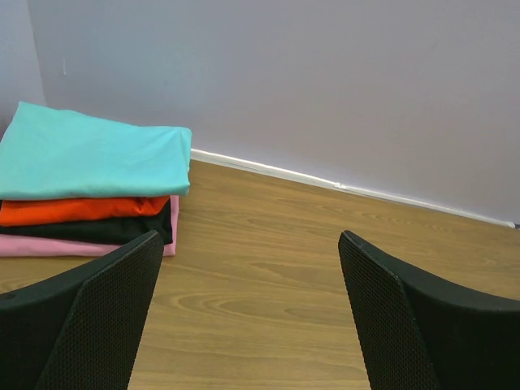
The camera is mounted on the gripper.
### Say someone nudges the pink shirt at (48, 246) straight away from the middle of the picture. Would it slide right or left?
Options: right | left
left

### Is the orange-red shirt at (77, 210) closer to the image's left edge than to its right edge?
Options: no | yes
yes

